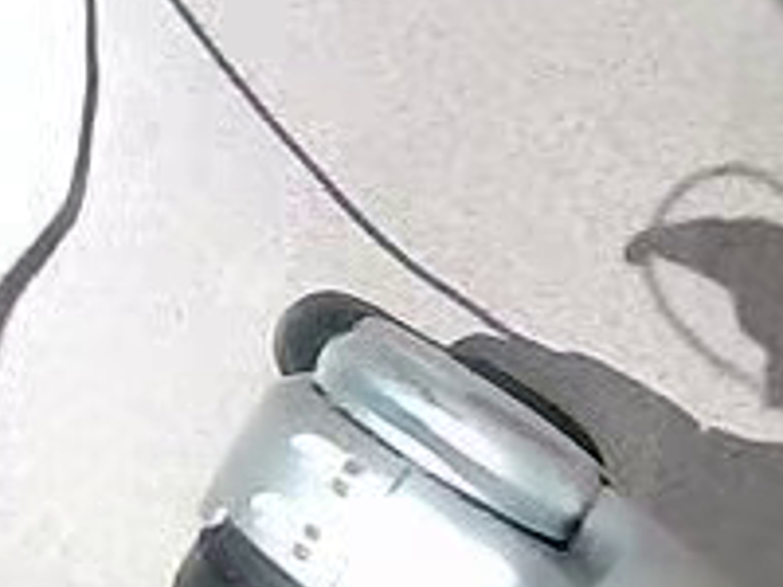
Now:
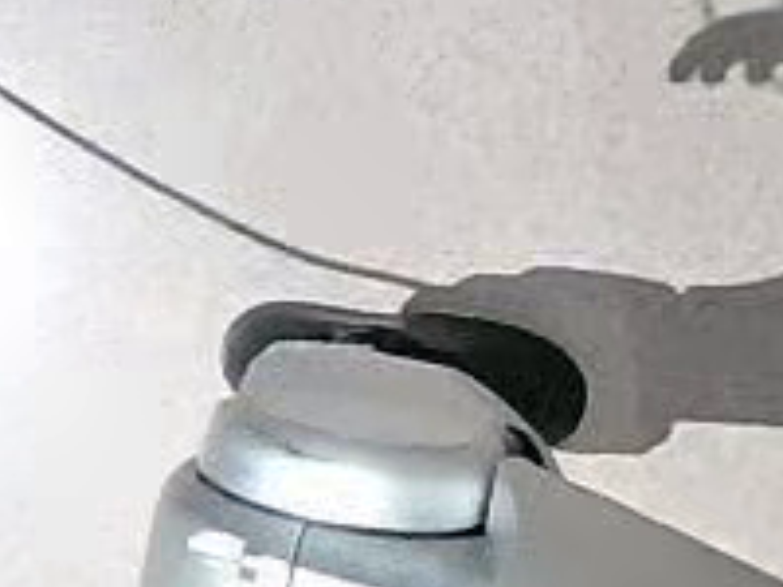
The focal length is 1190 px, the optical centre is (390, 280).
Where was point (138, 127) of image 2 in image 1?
[274, 90]
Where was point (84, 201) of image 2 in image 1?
[201, 138]
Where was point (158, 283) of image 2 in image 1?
[241, 241]
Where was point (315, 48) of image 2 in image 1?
[462, 79]
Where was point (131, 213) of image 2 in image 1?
[241, 165]
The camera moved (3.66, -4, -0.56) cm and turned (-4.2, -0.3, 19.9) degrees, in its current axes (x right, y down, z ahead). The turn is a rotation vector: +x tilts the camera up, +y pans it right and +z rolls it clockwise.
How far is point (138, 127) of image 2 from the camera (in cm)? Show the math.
Same point in image 1: (274, 90)
Lens distortion: small
With the camera's turn undone = (274, 90) rotated by (4.2, 0.3, -19.9) degrees = (205, 52)
Parallax in y = 52 - 127 = -75 px
Pixels from centre = 52 - 280 = -228 px
Depth = (focal length * move down - pixels from centre * move ahead) / parallax = (1190 * (-4) - (-228) * (-0.56)) / (-75) = (-4760 - 127.68) / (-75) = -4887.68 / (-75) = 65.2 cm
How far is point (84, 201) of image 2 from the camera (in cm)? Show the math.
Same point in image 1: (201, 138)
Lens distortion: small
With the camera's turn undone = (201, 138) rotated by (4.2, 0.3, -19.9) degrees = (153, 123)
Parallax in y = 123 - 201 = -78 px
Pixels from centre = 123 - 280 = -157 px
Depth = (focal length * move down - pixels from centre * move ahead) / parallax = (1190 * (-4) - (-157) * (-0.56)) / (-78) = (-4760 - 87.92) / (-78) = -4847.92 / (-78) = 62.2 cm
